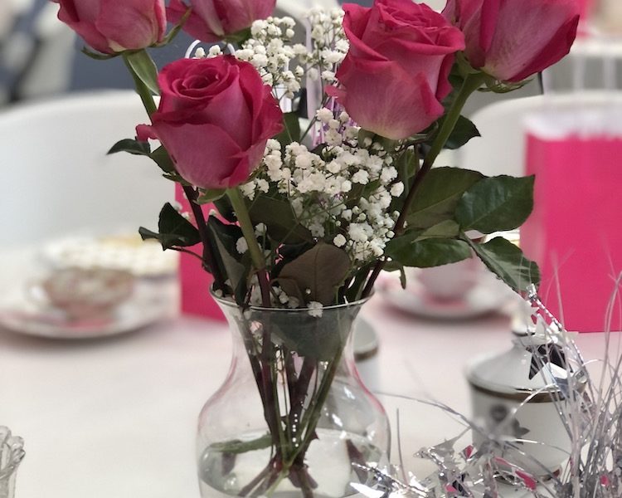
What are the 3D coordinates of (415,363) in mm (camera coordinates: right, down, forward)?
(114, 125, 964)

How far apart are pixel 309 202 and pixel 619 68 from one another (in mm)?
1979

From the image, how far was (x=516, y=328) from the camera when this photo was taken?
736 mm

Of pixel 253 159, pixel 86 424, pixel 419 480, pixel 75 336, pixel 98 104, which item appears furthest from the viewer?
pixel 98 104

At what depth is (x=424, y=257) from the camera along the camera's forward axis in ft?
1.54

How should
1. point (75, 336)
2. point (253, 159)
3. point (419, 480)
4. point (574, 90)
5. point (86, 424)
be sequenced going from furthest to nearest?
1. point (574, 90)
2. point (75, 336)
3. point (86, 424)
4. point (419, 480)
5. point (253, 159)

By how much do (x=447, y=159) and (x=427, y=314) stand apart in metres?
0.30

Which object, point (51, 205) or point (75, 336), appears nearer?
point (75, 336)

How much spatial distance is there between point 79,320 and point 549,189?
646 mm

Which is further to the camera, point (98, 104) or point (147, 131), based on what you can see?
point (98, 104)

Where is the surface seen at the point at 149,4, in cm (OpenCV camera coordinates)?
(-9, -13, 47)

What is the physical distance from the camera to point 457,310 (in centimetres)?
107

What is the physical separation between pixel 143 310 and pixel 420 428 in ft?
1.41

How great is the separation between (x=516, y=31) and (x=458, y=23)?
38 mm

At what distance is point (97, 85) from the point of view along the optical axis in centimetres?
278

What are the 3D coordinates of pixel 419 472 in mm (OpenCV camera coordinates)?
(72, 148, 582)

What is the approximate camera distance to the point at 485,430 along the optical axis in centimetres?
39

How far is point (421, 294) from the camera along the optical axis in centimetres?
109

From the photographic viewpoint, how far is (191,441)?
81 cm

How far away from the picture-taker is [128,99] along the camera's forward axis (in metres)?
1.86

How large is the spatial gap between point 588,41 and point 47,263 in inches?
65.4

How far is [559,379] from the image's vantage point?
46 cm

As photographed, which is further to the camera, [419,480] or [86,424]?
[86,424]
